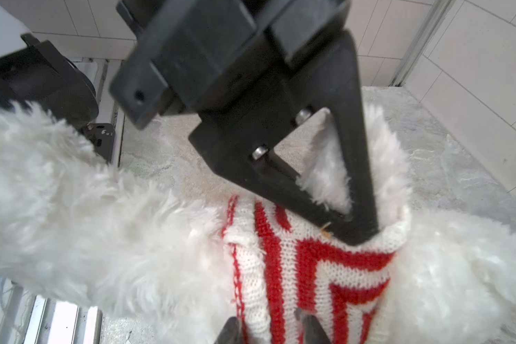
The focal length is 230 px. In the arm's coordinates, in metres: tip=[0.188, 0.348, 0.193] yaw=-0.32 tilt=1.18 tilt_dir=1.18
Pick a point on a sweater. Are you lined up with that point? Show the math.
Sweater: at (309, 282)
Spot straight below the gripper: (262, 332)
Gap right in the image ≈ 0.021 m
Gap up in the image ≈ 0.017 m
Image right, in the arm's axes = (cos(yaw), sin(yaw)) = (cos(-0.32), sin(-0.32)) = (0.949, -0.315)
Image up, in the arm's axes = (-sin(yaw), cos(yaw)) = (0.315, 0.949)
Move = gap right × image right + gap up × image up = 0.021 × (0.949, -0.315) + 0.017 × (0.315, 0.949) = (0.025, 0.010) m
Target = tip + move = (0.188, 0.348) + (0.025, 0.010) = (0.213, 0.358) m
Length of the move = √(0.025² + 0.010²) = 0.027 m
Lined up (within 0.02 m)? 0.027 ≥ 0.02, so no
